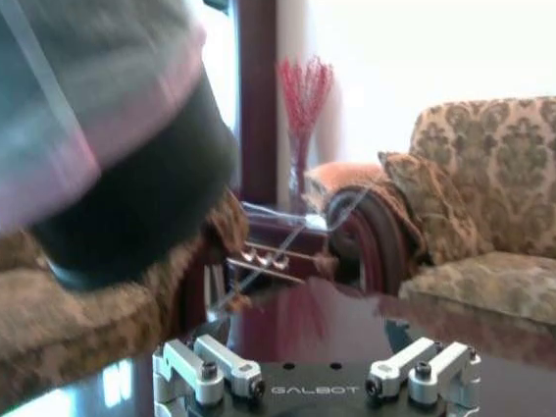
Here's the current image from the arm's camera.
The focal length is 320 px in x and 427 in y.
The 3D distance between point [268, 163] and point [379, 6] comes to 113cm.
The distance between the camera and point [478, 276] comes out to 96cm.
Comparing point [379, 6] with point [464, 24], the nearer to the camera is point [464, 24].
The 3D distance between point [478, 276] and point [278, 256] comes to 85cm.
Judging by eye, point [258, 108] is 244cm from the camera.
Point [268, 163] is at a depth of 255cm.
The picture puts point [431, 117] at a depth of 158cm.
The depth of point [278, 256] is 155cm.
